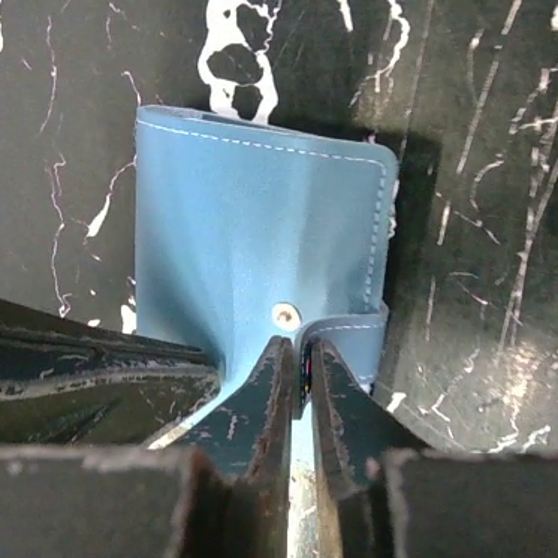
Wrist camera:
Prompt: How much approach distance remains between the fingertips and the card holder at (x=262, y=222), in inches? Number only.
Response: 1.3

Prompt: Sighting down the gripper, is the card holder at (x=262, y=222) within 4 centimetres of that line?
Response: yes

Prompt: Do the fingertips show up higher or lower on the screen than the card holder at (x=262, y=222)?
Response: lower

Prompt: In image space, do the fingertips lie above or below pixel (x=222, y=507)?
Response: above

